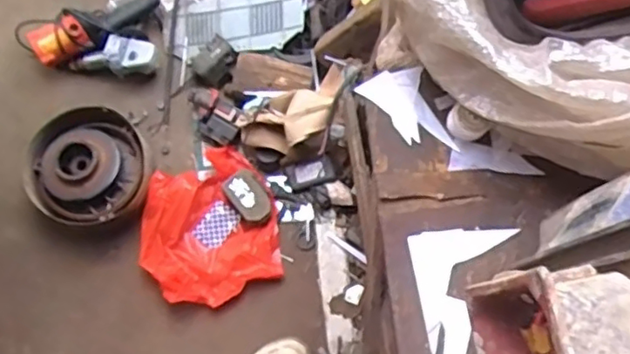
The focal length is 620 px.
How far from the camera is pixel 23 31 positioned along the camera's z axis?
1335 mm

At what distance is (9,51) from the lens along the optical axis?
4.471 ft

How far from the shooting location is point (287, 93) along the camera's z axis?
4.247 ft

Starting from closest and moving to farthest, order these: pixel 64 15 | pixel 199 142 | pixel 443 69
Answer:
pixel 443 69 → pixel 64 15 → pixel 199 142

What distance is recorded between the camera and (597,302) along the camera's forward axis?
265 mm

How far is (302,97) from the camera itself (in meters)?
1.278

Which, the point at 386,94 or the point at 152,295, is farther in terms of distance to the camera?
the point at 152,295

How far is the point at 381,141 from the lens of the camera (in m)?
0.564

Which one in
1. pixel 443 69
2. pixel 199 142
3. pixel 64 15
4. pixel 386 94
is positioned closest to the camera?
pixel 443 69

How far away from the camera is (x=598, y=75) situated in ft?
1.498

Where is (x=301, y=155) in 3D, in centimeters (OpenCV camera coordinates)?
(-2.9, -4.5, 131.7)

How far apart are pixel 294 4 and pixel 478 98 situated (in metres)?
0.947

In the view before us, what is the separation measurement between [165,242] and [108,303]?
0.196 metres

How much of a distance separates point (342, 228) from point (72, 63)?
2.285ft

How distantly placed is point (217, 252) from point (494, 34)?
0.935m

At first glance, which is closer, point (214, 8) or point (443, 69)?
point (443, 69)

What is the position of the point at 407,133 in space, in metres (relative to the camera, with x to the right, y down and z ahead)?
(0.084, -0.039, 0.563)

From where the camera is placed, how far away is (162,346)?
1.327 meters

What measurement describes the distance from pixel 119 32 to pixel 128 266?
509mm

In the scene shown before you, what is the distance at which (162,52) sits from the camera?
137.8 centimetres

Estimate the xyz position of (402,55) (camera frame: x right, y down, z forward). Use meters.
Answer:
(0.084, -0.117, 0.597)

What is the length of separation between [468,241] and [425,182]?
63 mm
